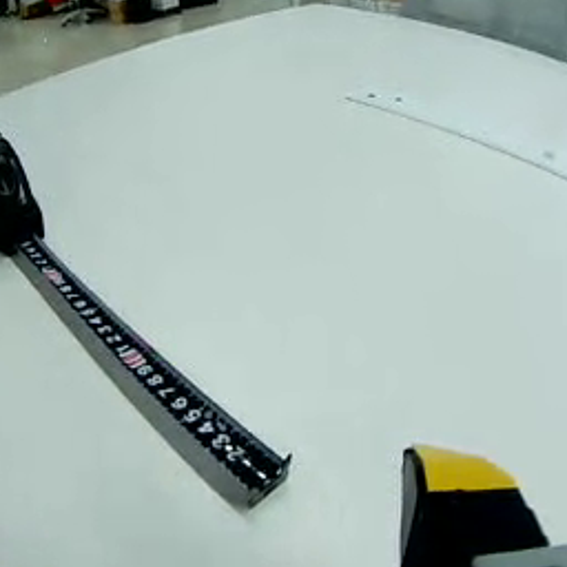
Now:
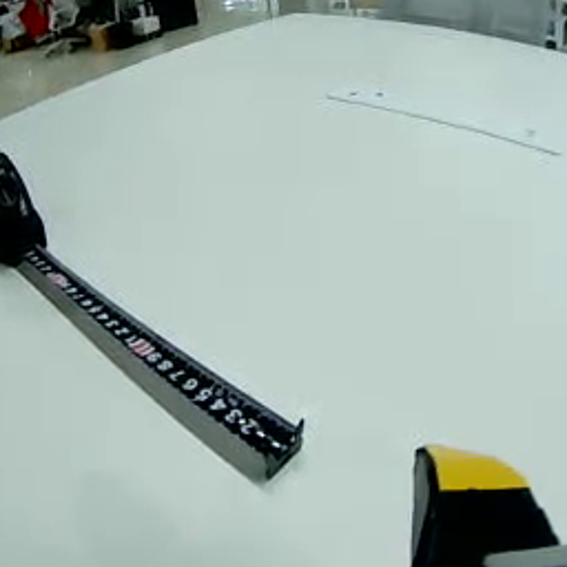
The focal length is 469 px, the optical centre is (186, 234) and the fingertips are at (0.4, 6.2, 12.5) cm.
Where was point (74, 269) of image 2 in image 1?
[69, 265]
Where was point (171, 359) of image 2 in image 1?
[162, 374]
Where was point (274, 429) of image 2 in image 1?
[261, 459]
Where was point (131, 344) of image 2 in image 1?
[122, 354]
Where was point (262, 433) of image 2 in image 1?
[248, 462]
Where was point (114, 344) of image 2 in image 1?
[104, 352]
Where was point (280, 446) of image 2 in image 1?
[264, 478]
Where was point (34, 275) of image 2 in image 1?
[29, 268]
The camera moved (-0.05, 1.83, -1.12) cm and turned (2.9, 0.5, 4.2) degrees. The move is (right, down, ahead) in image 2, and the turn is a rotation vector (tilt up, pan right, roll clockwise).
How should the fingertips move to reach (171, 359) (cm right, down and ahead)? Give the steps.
Match in image 1: (162, 374)
Lens distortion: small
Without the rotation = (162, 374) rotated by (-2.9, -0.5, -4.2) degrees = (169, 402)
Parallax in y = 402 - 359 = 43 px
Pixels from centre = 402 - 234 = 168 px
Depth = (focal length * move down - pixels from centre * move ahead) / parallax = (469 * 1.83 - 168 * (-1.12)) / 43 = (858.27 - (-188.16)) / 43 = 1046.43 / 43 = 24.3 cm
Right of the camera ~ -0.8 cm
Down from the camera ~ 6.7 cm
From the fingertips = (right, down, depth) - fingertips = (-0.8, 6.7, 24.3) - (0.4, 6.2, 12.5) = (-1.2, 0.5, 11.8) cm
Would closing now pinch that exact spot? no
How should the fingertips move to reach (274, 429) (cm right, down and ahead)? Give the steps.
Match in image 1: (261, 459)
Lens distortion: too large to triangulate
Depth by eye ~ 19.4 cm
Right of the camera ~ 3.9 cm
Down from the camera ~ 8.7 cm
From the fingertips = (right, down, depth) - fingertips = (3.9, 8.7, 19.4) - (0.4, 6.2, 12.5) = (3.5, 2.5, 6.9) cm
Would closing now pinch that exact spot? no
